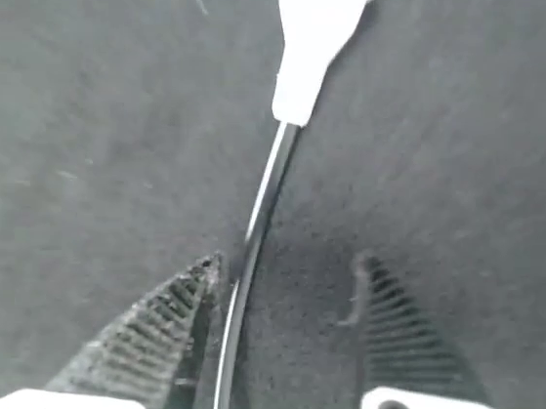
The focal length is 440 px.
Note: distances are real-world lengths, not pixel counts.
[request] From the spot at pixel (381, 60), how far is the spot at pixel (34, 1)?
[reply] 0.095 m
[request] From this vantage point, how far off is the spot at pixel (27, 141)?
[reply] 0.128 m
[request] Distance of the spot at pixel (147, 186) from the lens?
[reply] 0.131 m
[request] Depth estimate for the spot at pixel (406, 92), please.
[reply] 0.123 m
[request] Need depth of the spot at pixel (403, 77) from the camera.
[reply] 0.122 m
